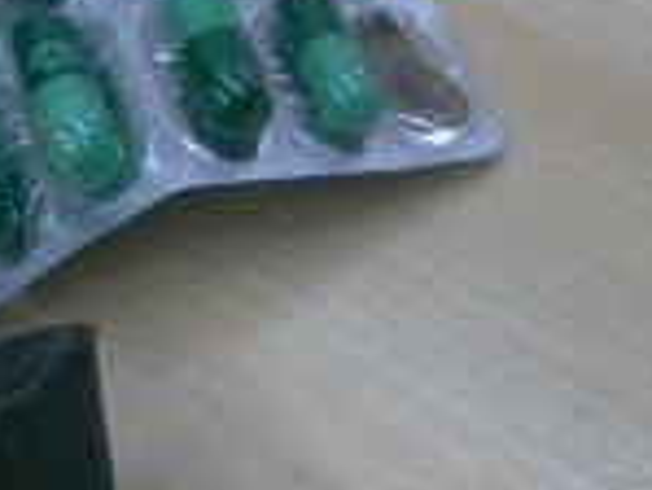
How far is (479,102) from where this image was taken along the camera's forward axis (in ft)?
0.383

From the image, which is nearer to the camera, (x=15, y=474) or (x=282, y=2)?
(x=15, y=474)

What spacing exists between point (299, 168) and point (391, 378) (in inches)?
0.97

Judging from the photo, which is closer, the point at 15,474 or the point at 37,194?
the point at 15,474

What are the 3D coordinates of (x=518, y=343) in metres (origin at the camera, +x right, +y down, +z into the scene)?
(0.021, 0.011, 0.103)

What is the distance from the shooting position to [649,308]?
4.05 inches

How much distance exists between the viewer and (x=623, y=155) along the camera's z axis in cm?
11.3

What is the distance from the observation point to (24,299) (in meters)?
0.115

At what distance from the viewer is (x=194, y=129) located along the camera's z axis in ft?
0.336

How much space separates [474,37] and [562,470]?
59 millimetres

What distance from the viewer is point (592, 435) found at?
97mm

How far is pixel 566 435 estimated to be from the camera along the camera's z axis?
98mm

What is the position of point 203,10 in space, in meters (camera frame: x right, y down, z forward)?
(-0.012, -0.025, 0.106)

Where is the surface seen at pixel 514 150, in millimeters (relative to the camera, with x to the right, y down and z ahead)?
(23, -12, 116)

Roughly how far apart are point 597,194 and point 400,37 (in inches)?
1.23

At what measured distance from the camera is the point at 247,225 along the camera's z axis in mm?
116

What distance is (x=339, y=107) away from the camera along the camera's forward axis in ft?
0.343

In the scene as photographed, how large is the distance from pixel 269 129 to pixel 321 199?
0.60 inches

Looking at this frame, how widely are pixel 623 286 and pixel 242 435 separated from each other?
4.5 centimetres
